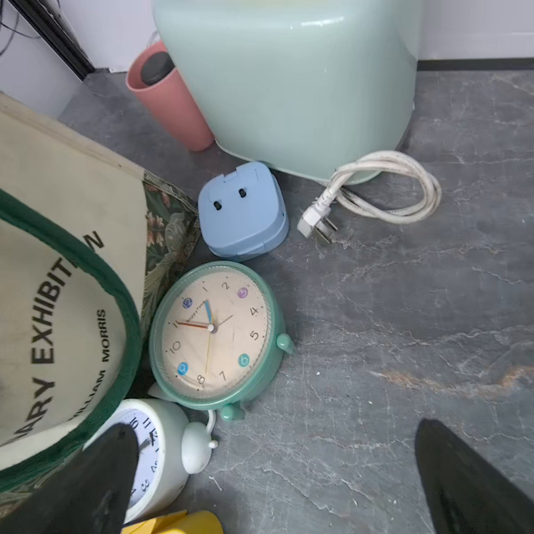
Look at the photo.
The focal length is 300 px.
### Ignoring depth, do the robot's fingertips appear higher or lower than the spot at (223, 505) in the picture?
Higher

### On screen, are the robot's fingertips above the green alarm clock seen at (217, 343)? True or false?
False

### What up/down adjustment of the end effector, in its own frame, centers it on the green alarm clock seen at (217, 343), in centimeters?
Down 8.3 centimetres

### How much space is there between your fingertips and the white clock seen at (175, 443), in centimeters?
Around 19.3 centimetres

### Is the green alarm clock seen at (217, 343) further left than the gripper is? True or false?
True

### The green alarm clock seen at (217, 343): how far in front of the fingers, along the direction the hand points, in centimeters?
Around 14.0 centimetres

